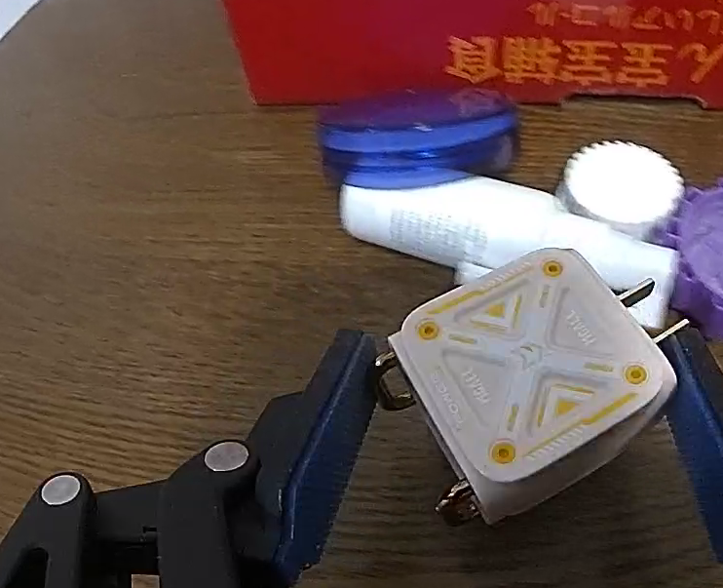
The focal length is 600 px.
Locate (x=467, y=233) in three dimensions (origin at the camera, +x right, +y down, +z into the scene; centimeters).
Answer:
(2.8, -1.6, 15.6)

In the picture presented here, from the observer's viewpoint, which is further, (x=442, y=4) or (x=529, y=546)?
(x=442, y=4)

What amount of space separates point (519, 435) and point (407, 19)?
0.155m

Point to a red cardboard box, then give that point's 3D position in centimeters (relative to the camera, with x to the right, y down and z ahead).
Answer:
(599, 33), at (8.2, -9.1, 18.4)

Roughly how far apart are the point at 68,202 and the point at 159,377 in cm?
10.2

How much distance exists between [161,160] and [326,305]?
106 mm

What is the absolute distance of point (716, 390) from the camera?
0.273 ft

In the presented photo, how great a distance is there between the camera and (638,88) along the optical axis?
201 mm

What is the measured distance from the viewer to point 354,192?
0.169 metres

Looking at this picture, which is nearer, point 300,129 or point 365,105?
point 365,105

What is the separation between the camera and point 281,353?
0.174 meters

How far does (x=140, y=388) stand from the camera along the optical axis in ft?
0.570

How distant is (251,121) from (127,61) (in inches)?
4.36

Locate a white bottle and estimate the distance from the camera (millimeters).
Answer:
(463, 228), 157 millimeters

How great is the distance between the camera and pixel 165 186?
0.225 m

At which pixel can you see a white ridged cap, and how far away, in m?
(619, 184), 0.169 m

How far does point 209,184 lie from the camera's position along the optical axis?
222mm

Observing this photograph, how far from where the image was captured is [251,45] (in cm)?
21.6

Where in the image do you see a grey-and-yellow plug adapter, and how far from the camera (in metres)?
[531,394], 0.099 metres

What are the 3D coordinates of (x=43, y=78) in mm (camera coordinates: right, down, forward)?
(-194, -111, 301)

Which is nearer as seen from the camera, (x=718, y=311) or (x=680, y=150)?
(x=718, y=311)

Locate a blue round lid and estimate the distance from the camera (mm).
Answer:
[419,140], 162 mm
